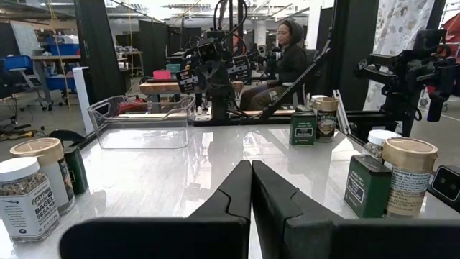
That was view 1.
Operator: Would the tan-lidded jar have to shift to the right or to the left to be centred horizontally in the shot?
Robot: Right
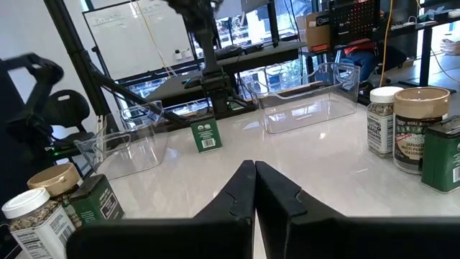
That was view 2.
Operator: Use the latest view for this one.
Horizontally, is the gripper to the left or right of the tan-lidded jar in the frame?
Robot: Left
